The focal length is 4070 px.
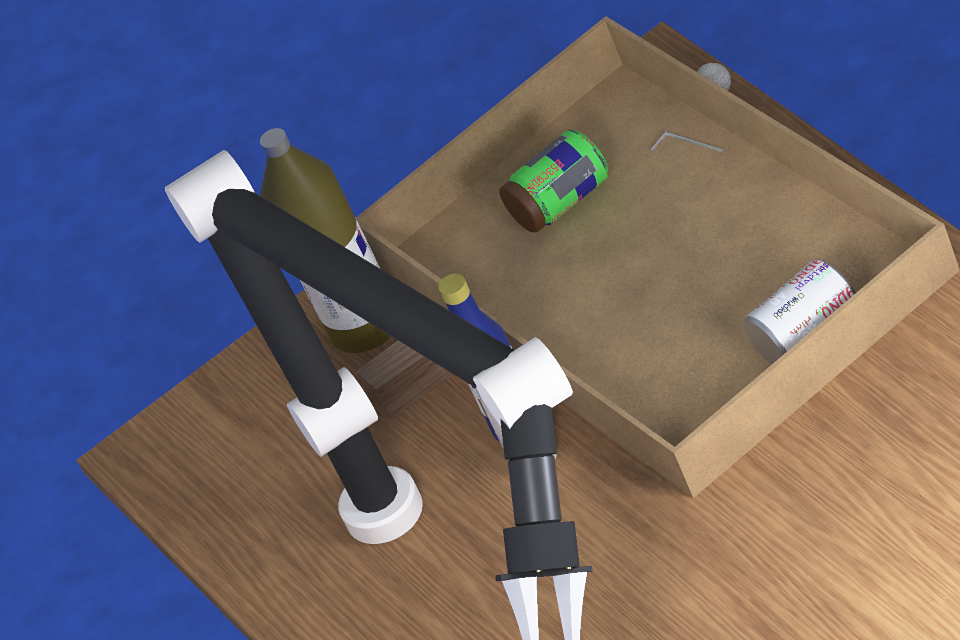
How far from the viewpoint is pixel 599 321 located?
15.070 feet

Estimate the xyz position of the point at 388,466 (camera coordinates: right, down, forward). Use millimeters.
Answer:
(-101, 162, 4498)

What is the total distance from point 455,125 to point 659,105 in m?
1.523

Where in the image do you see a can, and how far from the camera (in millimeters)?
(796, 309), 4411 millimeters

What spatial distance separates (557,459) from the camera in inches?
176.10

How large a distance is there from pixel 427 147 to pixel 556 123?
4.796ft

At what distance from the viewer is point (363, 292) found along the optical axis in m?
4.092

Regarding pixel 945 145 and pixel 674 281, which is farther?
pixel 945 145

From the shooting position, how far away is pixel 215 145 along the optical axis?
6.457 meters

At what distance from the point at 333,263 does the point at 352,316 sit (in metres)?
0.532

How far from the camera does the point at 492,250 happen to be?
4.728 m

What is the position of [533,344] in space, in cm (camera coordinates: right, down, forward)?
(5.3, 2.4, 400.8)

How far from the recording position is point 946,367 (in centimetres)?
438.3

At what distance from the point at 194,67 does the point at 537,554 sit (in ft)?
9.048

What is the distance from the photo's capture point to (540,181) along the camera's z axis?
15.356 ft

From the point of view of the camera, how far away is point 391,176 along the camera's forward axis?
20.586 feet

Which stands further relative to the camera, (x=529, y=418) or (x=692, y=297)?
(x=692, y=297)

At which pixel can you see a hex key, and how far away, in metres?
(685, 139), 4.748 metres

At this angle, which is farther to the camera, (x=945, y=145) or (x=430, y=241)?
(x=945, y=145)
